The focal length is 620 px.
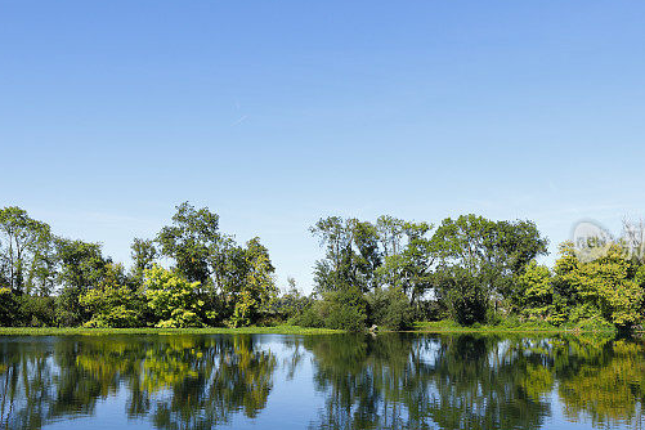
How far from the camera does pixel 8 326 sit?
7679cm

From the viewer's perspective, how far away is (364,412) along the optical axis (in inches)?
848

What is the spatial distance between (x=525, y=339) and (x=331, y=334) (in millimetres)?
25069

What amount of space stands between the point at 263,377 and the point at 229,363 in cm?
710

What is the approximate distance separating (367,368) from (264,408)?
543 inches

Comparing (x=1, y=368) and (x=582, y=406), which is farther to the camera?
(x=1, y=368)

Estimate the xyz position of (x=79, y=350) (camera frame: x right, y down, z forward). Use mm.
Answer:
(-17622, 9902, 44925)

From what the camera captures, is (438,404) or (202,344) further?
(202,344)

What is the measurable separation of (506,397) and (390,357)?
18.8 m

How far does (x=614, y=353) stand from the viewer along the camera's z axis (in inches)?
1754

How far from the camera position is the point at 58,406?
22365 millimetres

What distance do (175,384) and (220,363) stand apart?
9863mm

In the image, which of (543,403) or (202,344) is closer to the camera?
(543,403)

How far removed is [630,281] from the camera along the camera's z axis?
2882 inches

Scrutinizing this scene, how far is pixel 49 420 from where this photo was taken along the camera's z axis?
783 inches

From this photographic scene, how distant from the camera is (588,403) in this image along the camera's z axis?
2276 centimetres

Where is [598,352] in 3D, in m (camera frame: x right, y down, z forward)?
(21.11, 10.52, 46.04)

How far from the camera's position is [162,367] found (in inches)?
1365

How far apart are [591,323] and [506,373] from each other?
53027mm

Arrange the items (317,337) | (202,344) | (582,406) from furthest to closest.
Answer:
(317,337), (202,344), (582,406)

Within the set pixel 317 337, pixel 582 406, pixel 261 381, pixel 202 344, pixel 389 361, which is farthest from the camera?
pixel 317 337

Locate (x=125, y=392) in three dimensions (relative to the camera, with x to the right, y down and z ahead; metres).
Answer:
(-8.20, 7.41, 25.69)

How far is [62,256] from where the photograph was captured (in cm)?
8049
